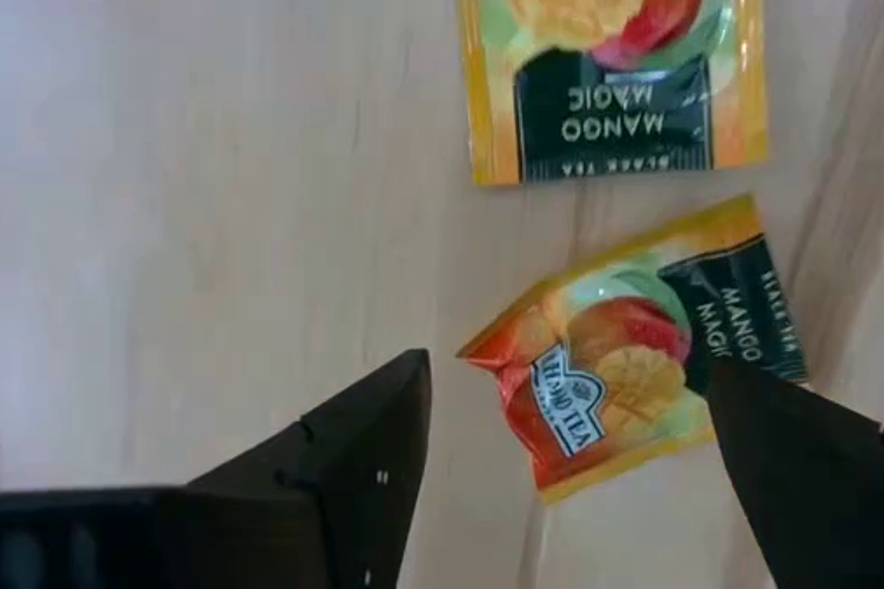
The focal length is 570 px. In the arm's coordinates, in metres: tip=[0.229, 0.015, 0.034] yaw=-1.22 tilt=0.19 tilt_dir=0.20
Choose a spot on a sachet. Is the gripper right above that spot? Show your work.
Sachet: at (636, 366)
Going straight down, the gripper lands at: (566, 340)
Error right in the image ~ 0.017 m
Error up in the image ~ -0.007 m
Image right, in the arm's axes = (cos(yaw), sin(yaw)) = (cos(-1.22), sin(-1.22)) = (0.344, -0.939)
Image up, in the arm's axes = (-sin(yaw), cos(yaw)) = (0.939, 0.344)
Move = error right * image right + error up * image up = 0.017 * (0.344, -0.939) + (-0.007) * (0.939, 0.344) = (-0.001, -0.018) m
Goal = tip + move = (0.229, 0.015) + (-0.001, -0.018) = (0.228, -0.003) m
Length of the move = sqrt((-0.001)**2 + (-0.018)**2) = 0.018 m
Lined up (within 0.02 m)? 0.018 < 0.02, so yes
